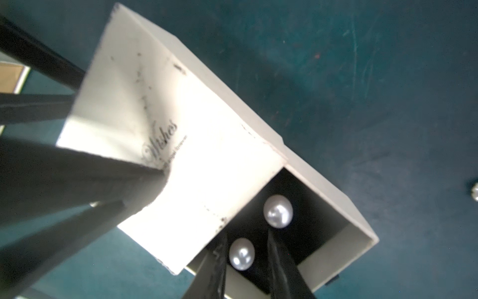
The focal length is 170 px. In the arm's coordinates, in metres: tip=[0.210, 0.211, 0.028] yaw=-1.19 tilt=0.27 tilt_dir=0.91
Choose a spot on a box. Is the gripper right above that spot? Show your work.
Box: pixel (228, 159)
Where the gripper would land: (240, 243)
Gap right in the image ≈ -0.004 m
Gap up in the image ≈ 0.050 m
Image right, in the arm's axes = (cos(yaw), sin(yaw)) = (cos(-1.19), sin(-1.19)) = (0.372, -0.928)
Image up, in the arm's axes = (-sin(yaw), cos(yaw)) = (0.928, 0.372)
Move = gap right · image right + gap up · image up = -0.004 · (0.372, -0.928) + 0.050 · (0.928, 0.372) = (0.045, 0.022) m
New position = tip + move = (0.210, 0.211) + (0.045, 0.022) = (0.255, 0.233) m
Length of the move = √(0.045² + 0.022²) = 0.050 m
Lined up (within 0.02 m)? 0.050 ≥ 0.02, so no
